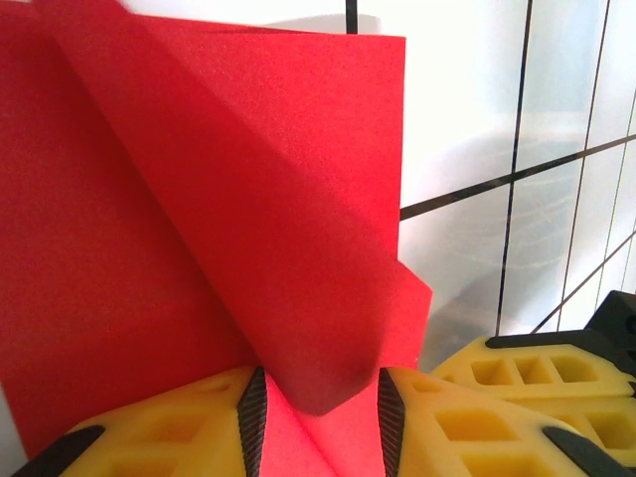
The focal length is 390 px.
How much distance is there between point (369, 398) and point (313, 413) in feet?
0.071

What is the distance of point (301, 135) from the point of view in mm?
85

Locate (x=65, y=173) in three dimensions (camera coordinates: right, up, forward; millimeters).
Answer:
(-39, 10, 60)

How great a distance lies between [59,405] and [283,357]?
1.72 inches

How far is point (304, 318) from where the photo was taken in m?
0.091

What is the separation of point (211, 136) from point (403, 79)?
0.060 m

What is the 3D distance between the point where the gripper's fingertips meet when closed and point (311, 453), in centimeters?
2.9

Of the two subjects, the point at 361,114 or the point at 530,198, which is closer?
the point at 361,114

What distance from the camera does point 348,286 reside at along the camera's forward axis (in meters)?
0.098

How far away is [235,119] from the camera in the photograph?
7.4cm

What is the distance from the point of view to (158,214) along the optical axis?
7.0 centimetres

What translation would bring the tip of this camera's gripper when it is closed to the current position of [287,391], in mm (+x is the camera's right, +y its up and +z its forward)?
(-8, -2, 2)

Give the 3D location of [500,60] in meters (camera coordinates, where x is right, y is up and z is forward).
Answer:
(0.067, 0.066, 0.143)

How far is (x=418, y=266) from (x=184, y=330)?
83mm

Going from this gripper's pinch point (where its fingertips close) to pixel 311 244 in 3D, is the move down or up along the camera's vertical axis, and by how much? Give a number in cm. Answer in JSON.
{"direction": "up", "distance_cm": 3.3}

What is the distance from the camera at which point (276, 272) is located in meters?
0.084

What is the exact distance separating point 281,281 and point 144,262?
28 mm

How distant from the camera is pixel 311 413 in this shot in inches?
3.98

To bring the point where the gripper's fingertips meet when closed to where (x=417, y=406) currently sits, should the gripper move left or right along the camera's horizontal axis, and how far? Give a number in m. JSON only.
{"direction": "right", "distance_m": 0.017}

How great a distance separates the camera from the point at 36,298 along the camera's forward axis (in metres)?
0.061

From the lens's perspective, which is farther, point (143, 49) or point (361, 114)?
point (361, 114)

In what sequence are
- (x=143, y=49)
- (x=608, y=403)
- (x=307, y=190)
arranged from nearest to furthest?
(x=143, y=49)
(x=307, y=190)
(x=608, y=403)

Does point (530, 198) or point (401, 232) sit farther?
point (530, 198)

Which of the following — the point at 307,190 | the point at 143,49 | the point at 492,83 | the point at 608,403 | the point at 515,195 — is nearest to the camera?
the point at 143,49

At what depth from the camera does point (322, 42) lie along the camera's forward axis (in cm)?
8.5

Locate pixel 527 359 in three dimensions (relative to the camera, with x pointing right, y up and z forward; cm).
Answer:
(6.7, -3.8, 12.4)

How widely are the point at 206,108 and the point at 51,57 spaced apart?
0.076ft
